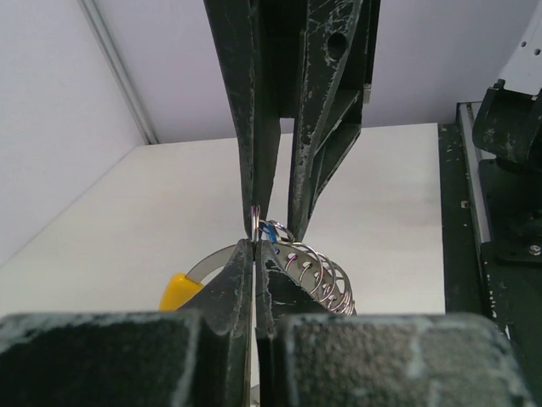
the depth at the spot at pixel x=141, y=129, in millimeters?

Around 941 mm.

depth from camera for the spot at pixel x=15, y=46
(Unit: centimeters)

Around 64.4 cm.

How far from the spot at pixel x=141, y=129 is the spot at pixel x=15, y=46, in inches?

Around 13.2 in.

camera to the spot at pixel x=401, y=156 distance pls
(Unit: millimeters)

Around 609 mm.

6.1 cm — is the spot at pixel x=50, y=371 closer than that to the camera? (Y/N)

Y.

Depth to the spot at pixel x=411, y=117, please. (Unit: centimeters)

Around 73.8 cm.

